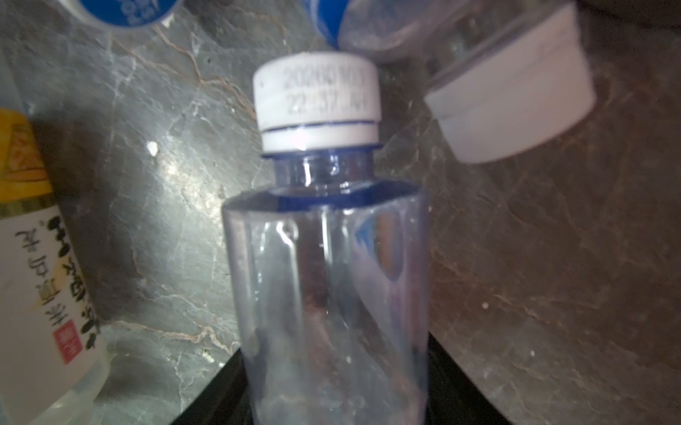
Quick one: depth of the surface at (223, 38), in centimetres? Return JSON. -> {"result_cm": 8.4}
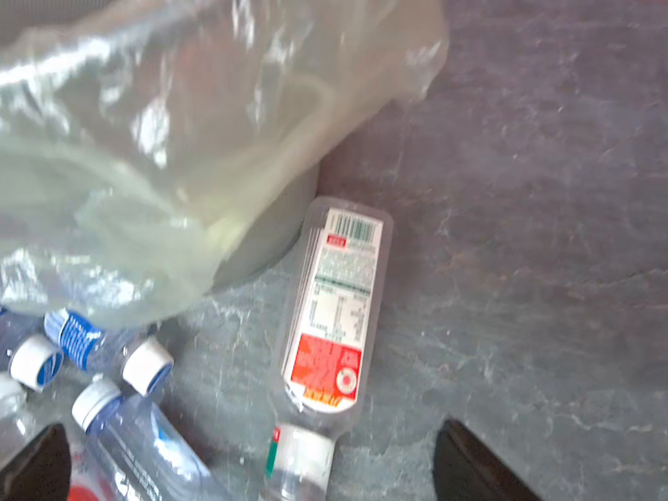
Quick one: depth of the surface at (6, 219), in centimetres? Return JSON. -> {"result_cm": 11.5}
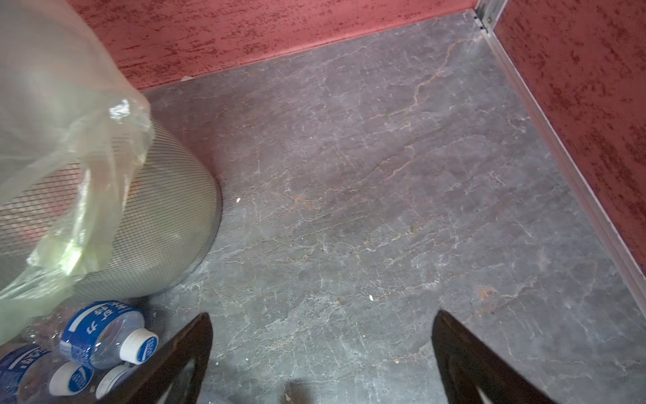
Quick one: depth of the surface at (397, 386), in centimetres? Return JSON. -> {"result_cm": 24.4}
